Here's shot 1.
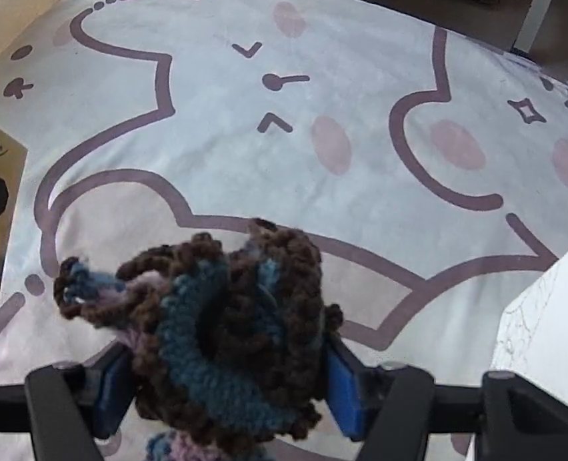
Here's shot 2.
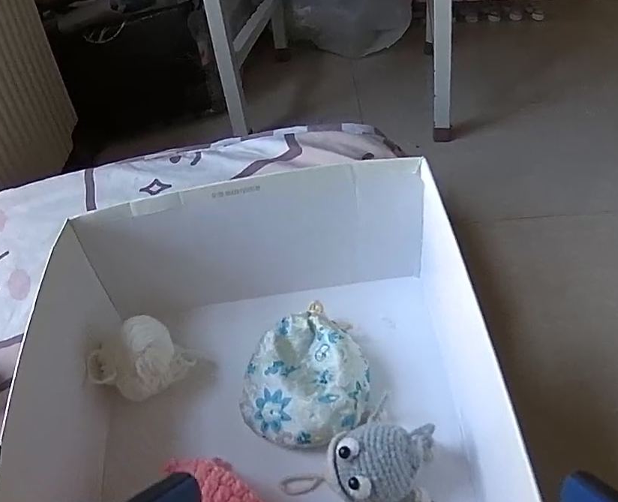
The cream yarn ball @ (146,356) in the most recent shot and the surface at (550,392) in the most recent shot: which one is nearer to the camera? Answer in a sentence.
That would be the cream yarn ball @ (146,356) in the most recent shot.
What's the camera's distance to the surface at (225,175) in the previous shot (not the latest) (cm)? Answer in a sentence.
The surface at (225,175) in the previous shot (not the latest) sits about 32.5 cm away.
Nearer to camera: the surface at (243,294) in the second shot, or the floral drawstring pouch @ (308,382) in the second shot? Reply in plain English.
Looks like the floral drawstring pouch @ (308,382) in the second shot.
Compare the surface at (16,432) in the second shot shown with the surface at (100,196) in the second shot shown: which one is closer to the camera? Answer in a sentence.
I'd say the surface at (16,432) in the second shot shown.
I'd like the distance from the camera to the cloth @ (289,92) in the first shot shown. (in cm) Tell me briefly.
Roughly 36.6 cm.
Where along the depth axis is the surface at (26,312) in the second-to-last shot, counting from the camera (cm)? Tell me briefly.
Roughly 26.7 cm.
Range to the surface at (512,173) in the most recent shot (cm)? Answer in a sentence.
I'd estimate 80.9 cm.
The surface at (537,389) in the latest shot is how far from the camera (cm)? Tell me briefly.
54.2 cm.
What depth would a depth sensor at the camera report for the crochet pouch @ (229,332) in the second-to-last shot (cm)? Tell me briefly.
11.4 cm or so.
